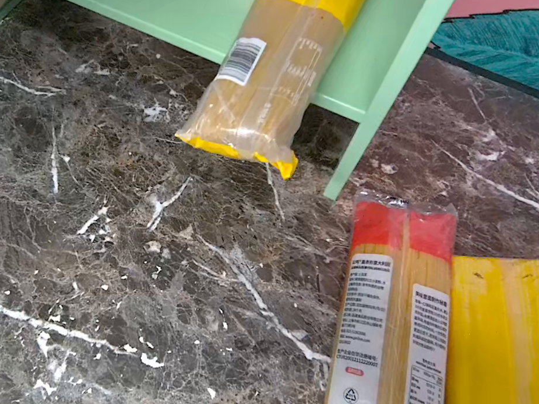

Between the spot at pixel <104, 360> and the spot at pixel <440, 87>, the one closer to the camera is the spot at pixel <104, 360>.
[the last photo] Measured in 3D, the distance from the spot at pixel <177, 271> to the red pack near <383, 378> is 190 mm.
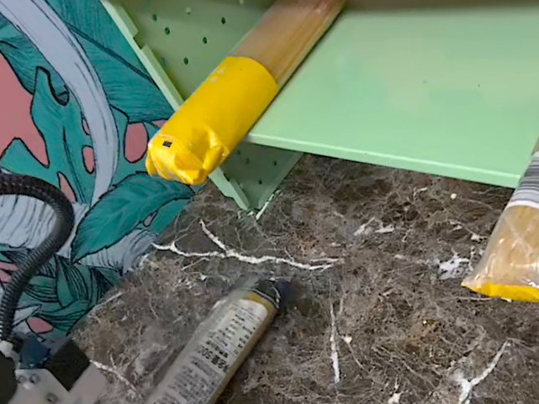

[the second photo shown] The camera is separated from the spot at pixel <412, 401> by 416 mm.
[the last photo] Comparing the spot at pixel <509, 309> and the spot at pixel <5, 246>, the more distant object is the spot at pixel <5, 246>.
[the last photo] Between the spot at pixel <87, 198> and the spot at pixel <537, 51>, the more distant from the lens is the spot at pixel <87, 198>.
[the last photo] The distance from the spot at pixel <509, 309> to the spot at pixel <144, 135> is 532 mm.
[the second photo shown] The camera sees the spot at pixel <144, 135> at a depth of 800 mm.
